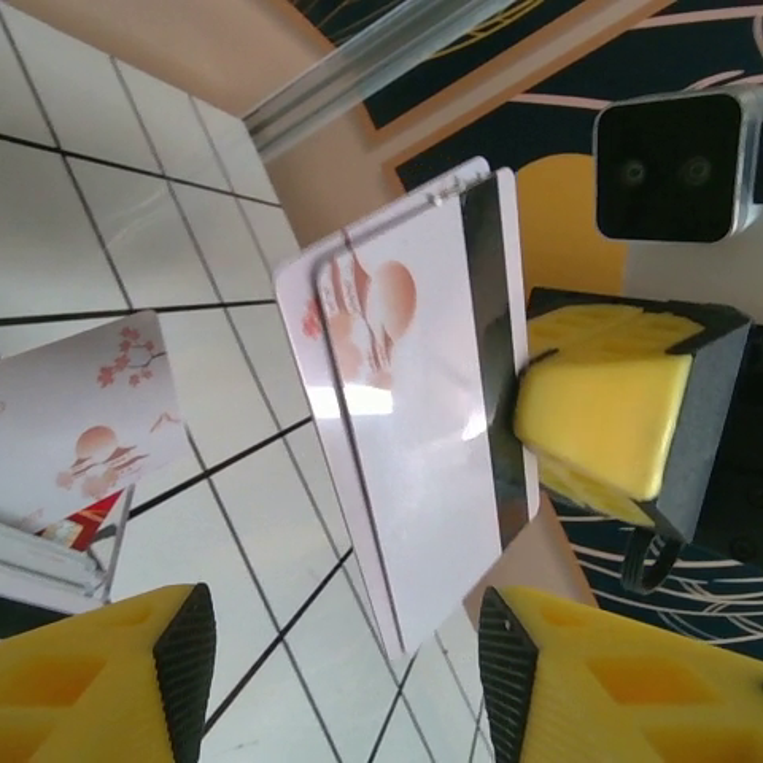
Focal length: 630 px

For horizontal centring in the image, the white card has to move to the right.
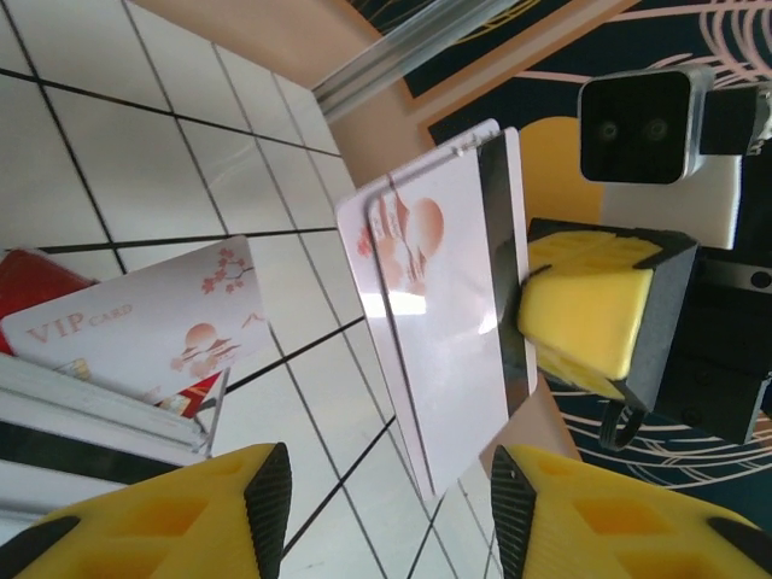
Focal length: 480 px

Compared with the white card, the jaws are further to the right in the image.
